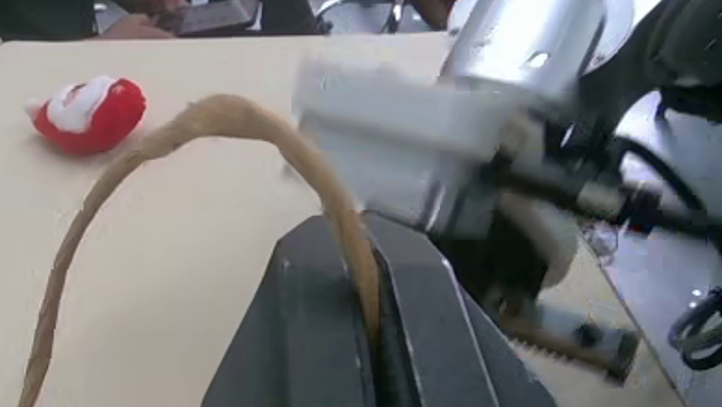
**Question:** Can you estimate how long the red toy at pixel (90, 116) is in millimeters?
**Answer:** 73 mm

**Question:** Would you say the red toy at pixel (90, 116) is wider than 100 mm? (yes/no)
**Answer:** No

